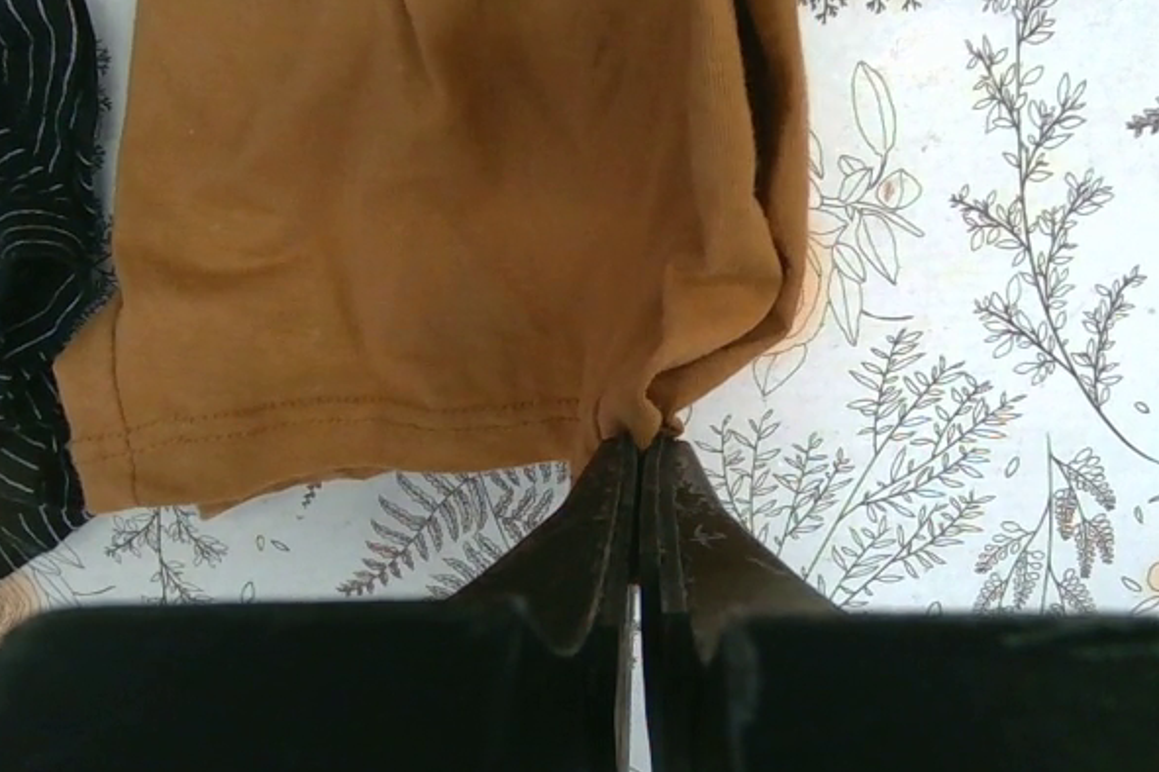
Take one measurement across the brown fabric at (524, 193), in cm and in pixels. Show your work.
True size ≈ 14.1 cm
Edge pixels: (118, 193), (805, 193)
Size in the image = 805 - 118 = 687 px
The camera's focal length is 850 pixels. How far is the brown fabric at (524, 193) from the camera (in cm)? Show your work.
Depth = focal length × true size / size in the image = 850 × 14.1 / 687 = 17.4 cm
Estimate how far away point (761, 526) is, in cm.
22.1
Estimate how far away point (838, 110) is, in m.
0.185
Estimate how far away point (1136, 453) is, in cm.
20.9
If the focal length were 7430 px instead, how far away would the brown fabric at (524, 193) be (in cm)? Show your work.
Depth = focal length × true size / size in the image = 7430 × 14.1 / 687 = 152.5 cm
